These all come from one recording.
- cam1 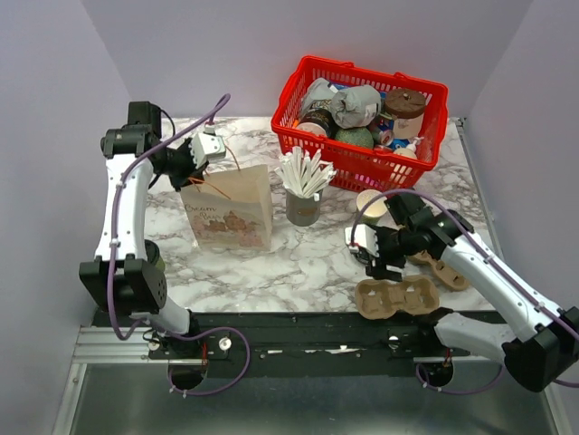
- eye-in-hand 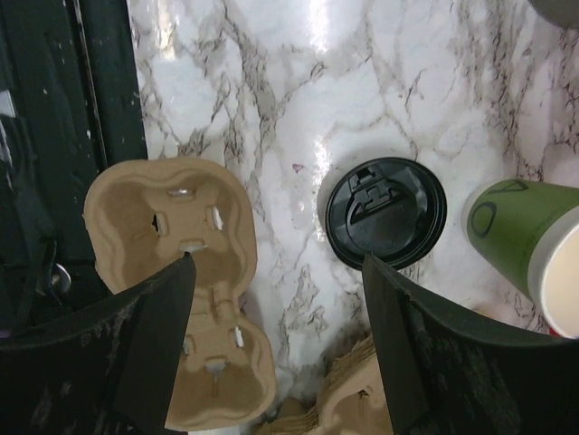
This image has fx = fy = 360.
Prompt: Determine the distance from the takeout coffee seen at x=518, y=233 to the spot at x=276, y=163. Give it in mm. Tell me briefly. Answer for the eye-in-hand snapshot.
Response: It's about 164 mm.

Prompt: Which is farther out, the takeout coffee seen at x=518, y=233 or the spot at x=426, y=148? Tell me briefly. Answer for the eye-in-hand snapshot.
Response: The spot at x=426, y=148 is the farther one.

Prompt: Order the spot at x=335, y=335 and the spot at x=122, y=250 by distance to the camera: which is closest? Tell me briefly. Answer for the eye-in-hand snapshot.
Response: The spot at x=122, y=250, by the look of it.

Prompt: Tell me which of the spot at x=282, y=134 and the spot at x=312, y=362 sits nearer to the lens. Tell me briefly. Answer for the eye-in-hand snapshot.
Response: The spot at x=282, y=134 is closer.

